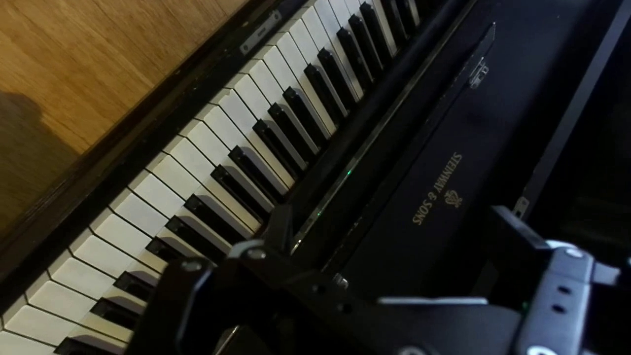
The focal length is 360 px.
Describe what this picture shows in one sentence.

A black Steinway & Sons piano with its keys exposed stands above a wooden floor, with parts of a dark gripper in the foreground.

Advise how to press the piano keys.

Gently, one at a time, straight down.

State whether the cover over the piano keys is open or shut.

Open.

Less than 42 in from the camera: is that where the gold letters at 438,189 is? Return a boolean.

True

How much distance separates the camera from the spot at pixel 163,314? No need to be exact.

The distance from the camera to the spot at pixel 163,314 is 3 in.

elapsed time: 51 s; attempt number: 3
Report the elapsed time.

The elapsed time is 51 seconds.

